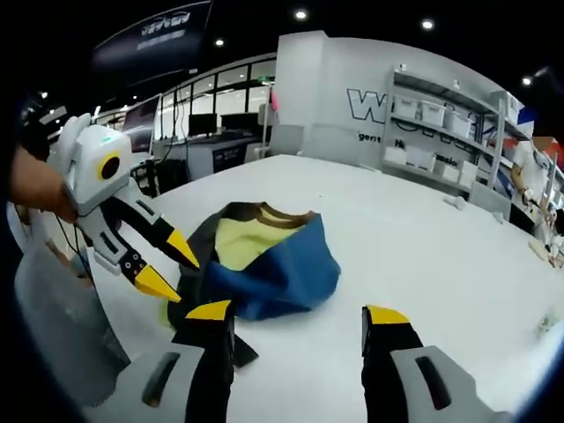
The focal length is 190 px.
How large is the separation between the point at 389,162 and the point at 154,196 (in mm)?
2149

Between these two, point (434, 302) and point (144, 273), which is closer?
point (144, 273)

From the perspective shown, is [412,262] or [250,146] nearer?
[412,262]

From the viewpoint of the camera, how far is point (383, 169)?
2.158 m

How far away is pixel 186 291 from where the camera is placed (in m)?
0.211

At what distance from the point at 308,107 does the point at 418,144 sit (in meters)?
1.637

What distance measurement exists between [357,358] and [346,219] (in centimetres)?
33.5

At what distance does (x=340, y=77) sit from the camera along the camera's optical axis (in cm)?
207.6

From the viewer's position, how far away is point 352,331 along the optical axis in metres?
0.195

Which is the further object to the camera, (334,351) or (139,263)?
(334,351)

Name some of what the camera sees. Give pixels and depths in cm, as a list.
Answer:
- garment [264, 264]: 20.0 cm

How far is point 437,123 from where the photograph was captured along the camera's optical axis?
1.355m

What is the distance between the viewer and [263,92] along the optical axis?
3069mm

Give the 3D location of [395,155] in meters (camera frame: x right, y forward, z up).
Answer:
(1.162, 1.788, 0.735)

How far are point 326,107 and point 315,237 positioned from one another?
105.88 inches

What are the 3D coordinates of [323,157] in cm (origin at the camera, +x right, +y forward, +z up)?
(27.2, 152.9, 54.5)

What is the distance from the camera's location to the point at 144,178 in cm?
315.4

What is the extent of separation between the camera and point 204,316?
0.260 feet
